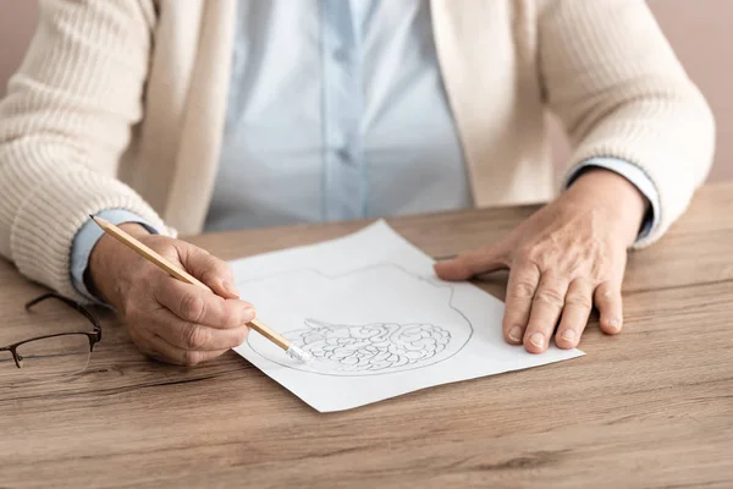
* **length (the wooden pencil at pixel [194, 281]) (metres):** 0.171
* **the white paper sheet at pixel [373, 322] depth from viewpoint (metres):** 1.020
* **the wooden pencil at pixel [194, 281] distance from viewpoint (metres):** 0.959
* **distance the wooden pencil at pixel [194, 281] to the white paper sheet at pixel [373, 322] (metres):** 0.136
